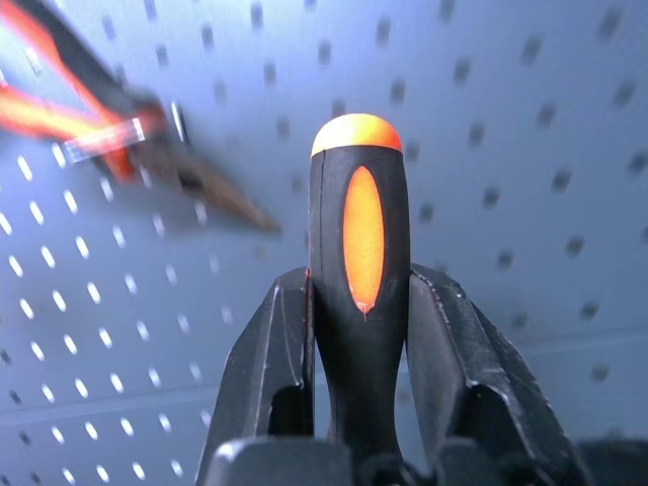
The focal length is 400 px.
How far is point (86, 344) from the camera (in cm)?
17.8
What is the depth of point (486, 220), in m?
0.150
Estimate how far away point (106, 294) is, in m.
0.173
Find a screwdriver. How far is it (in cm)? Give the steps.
Location: (361, 263)
Opposite edges: (314, 288), (407, 288)
Apparent size = 407 - 314 = 93 px
True size ≈ 2.0 cm
Depth = focal length · true size / apparent size = 400 · 2.0 / 93 = 8.6 cm
